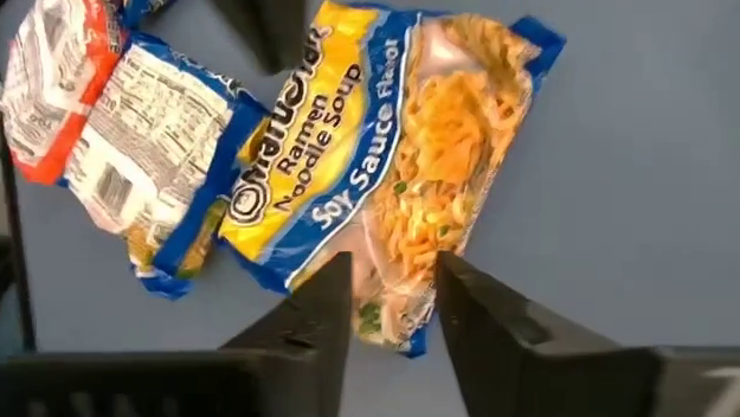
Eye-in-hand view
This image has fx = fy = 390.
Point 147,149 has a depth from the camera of 20cm.
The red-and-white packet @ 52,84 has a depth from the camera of 23cm.
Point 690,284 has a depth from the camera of 12cm.
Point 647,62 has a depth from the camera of 14cm.
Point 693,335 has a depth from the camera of 12cm.
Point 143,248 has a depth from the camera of 19cm.
